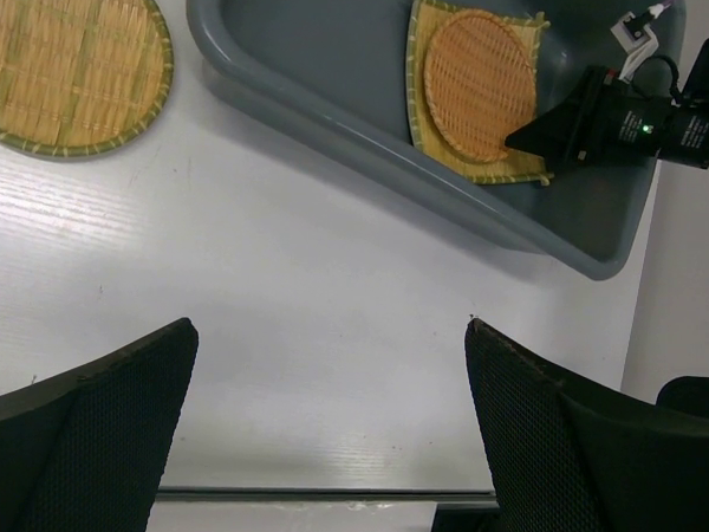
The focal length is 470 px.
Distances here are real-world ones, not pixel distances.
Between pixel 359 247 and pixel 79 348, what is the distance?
290 mm

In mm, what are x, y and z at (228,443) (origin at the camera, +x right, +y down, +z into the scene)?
(-126, 178, 457)

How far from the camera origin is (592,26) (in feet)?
2.060

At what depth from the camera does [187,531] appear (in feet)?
1.427

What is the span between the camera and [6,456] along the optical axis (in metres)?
0.065

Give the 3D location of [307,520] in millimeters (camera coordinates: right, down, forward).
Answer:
(-51, 277, 496)

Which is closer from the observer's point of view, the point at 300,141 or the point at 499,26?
the point at 300,141

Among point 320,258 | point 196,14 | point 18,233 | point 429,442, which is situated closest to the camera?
point 196,14

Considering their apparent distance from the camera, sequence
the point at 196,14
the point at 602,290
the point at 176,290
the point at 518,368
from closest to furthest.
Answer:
the point at 518,368
the point at 196,14
the point at 176,290
the point at 602,290

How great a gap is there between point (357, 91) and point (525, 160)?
0.810ft

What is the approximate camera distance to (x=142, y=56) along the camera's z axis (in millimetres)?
392

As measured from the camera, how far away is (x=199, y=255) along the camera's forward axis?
1.431 feet

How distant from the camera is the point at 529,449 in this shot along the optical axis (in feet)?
0.309

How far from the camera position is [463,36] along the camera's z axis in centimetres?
56.8

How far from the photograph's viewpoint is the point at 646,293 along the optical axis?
2.601ft

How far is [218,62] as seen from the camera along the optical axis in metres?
0.307

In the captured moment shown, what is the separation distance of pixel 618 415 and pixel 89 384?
95mm

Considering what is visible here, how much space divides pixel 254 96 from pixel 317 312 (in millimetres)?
240

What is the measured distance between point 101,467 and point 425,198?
0.456m

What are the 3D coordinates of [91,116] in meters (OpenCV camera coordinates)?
(-0.216, -0.123, 0.376)

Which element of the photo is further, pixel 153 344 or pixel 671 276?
pixel 671 276

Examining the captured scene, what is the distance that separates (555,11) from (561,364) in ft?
1.633

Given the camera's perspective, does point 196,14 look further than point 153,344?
Yes
